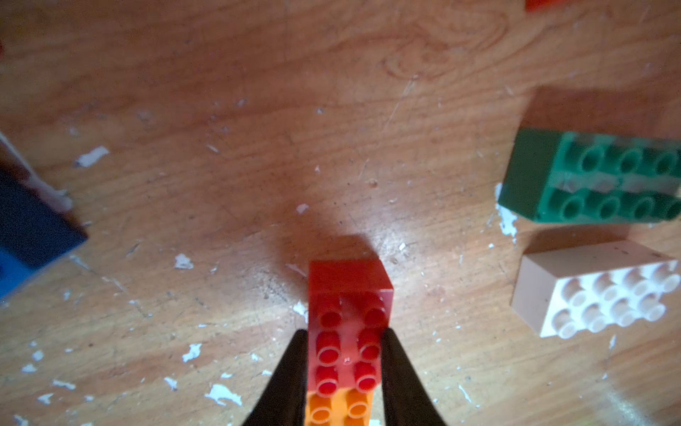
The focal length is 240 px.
- Looking at this photo, what's the depth of pixel 289,22? Round it.
- About 7 centimetres
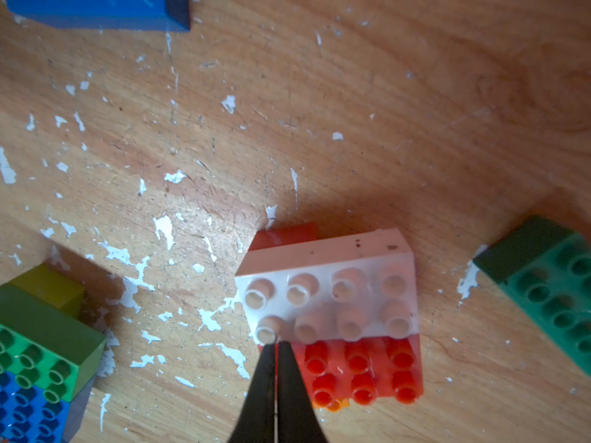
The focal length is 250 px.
- Looking at this photo, what's the depth of pixel 24,342? Round it.
- About 12 centimetres
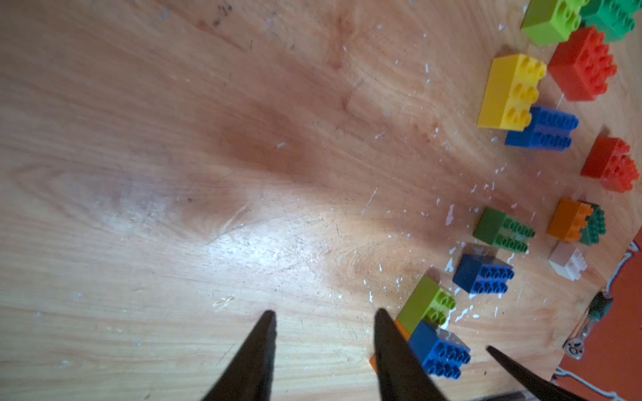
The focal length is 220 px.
- Looking at this photo, what's the depth of pixel 223,157? Round it.
- About 12 centimetres
